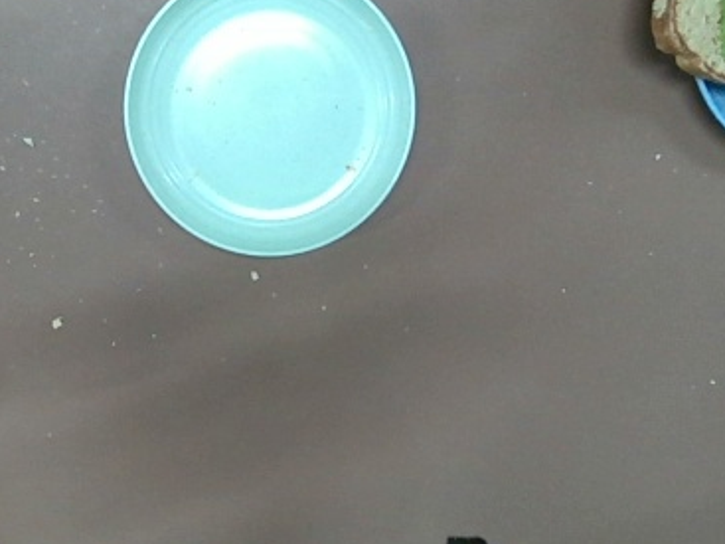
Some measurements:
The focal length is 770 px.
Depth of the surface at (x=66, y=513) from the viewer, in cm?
58 centimeters.

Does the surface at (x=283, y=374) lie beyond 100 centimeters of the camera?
Nope.

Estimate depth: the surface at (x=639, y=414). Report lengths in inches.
25 inches.

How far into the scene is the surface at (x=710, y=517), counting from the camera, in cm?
68 centimeters.

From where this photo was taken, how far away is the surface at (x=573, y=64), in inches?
22 inches.

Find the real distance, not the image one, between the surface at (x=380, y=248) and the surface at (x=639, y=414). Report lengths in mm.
255 millimeters.

